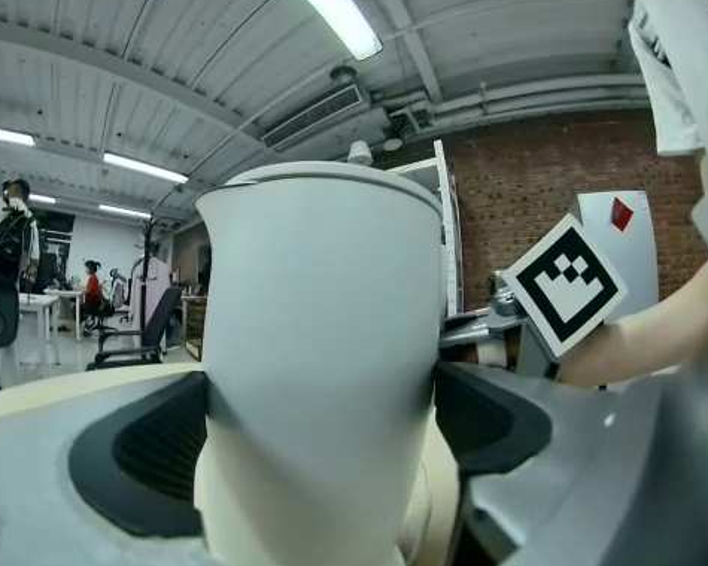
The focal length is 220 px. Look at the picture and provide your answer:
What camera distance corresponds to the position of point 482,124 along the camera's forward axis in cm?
182.1

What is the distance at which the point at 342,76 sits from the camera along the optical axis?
49.81 inches

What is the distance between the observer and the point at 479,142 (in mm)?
1853

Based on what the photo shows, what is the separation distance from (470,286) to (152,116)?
3.873 m

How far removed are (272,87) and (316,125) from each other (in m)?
0.609

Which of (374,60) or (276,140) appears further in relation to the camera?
(276,140)

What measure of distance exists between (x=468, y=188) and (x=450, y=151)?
44.0 centimetres

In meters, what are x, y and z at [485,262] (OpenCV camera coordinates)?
(1.148, -0.160, 1.875)

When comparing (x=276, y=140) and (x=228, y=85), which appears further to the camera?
(x=276, y=140)

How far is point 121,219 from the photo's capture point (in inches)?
140.58

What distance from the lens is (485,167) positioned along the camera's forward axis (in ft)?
6.050

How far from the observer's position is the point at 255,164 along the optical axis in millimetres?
3023

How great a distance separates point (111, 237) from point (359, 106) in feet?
19.367

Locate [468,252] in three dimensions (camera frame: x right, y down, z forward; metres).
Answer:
(1.029, -0.259, 1.941)

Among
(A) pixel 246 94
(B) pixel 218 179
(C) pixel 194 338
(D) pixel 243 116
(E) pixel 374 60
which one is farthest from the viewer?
(B) pixel 218 179

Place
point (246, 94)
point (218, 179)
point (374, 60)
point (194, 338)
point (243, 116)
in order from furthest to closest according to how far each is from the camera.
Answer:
point (218, 179) → point (194, 338) → point (243, 116) → point (246, 94) → point (374, 60)

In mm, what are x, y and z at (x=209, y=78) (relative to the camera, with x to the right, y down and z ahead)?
(-1288, -1930, 1343)

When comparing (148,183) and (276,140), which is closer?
(276,140)

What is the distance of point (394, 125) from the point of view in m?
1.952

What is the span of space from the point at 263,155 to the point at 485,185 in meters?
2.876

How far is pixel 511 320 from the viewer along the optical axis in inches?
5.80

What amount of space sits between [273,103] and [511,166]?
88.93 inches

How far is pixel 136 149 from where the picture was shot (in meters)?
2.014
